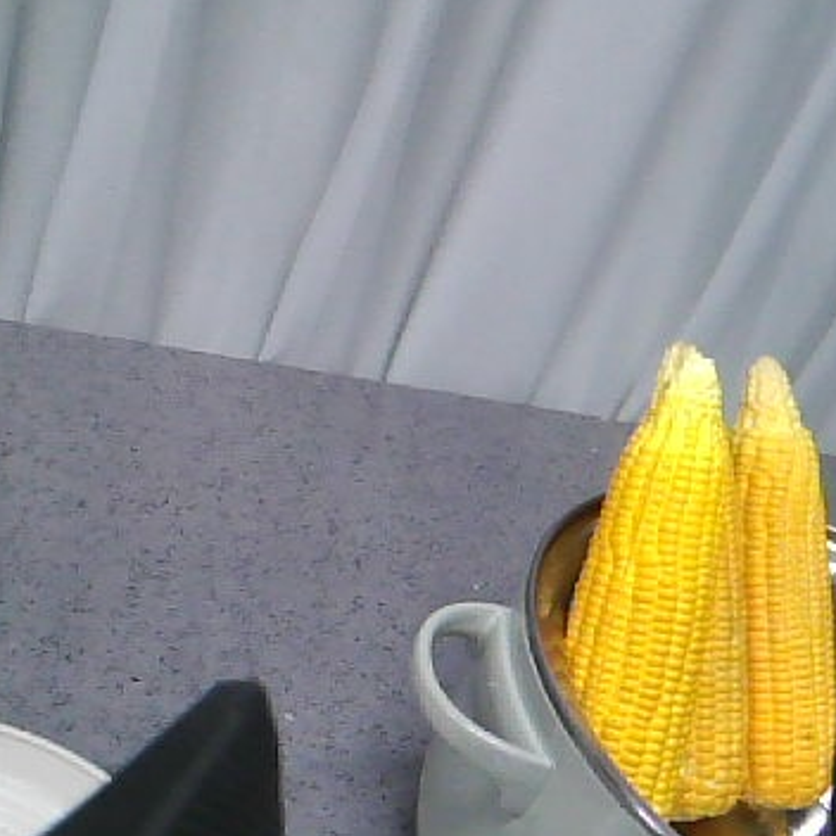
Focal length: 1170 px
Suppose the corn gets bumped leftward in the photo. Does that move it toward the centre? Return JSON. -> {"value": "yes"}
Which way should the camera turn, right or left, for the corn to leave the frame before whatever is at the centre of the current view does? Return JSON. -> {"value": "left"}
